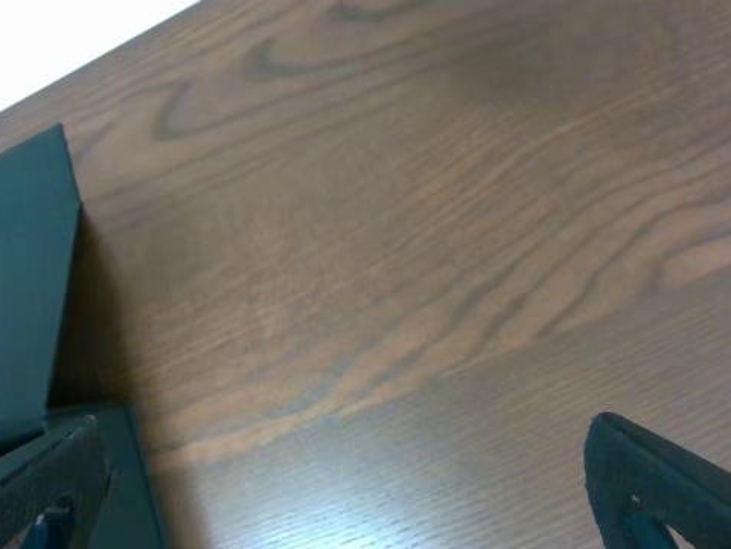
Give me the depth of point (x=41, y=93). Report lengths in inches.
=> 16.4
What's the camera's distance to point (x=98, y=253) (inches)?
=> 15.1
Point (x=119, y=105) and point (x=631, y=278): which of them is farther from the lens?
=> point (x=119, y=105)
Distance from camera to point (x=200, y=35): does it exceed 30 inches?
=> no
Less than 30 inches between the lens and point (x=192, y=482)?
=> yes
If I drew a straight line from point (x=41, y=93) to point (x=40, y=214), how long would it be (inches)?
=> 4.4
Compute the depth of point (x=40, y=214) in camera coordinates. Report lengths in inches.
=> 15.6
